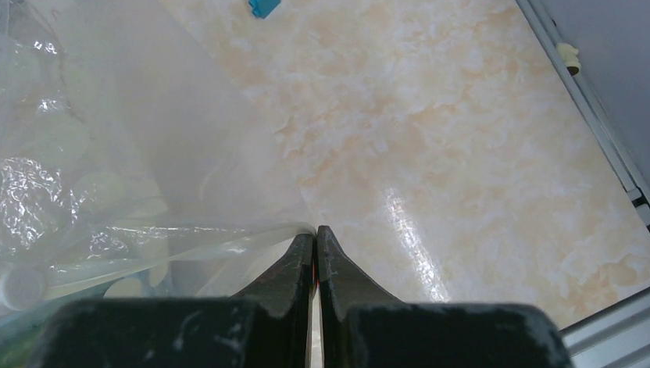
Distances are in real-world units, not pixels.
How distant is pixel (x=538, y=58) from pixel (x=529, y=214)? Reply in plain English.
About 0.171 m apart.
Distance of pixel (x=455, y=255) from the lens? Reply in plain English.
0.341 m or so.
Quick one: depth of pixel (x=433, y=80)? Reply in plain English.
Somewhere near 0.364 m.
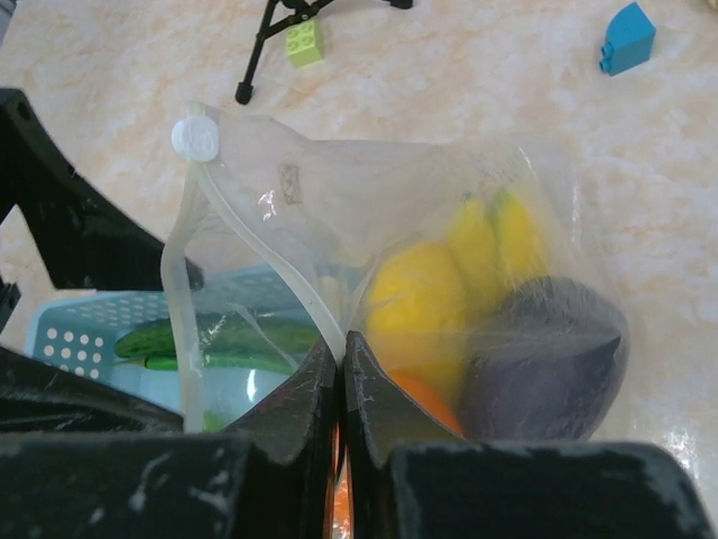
How distant is pixel (x=568, y=259) from pixel (x=127, y=181)? Reply in plain English.
About 0.465 m apart.
Distance of pixel (x=290, y=111) from the lens? Reply in plain English.
0.486 m or so.
Quick one: depth of pixel (x=568, y=259)? Reply in plain English.
Somewhere near 0.345 m.
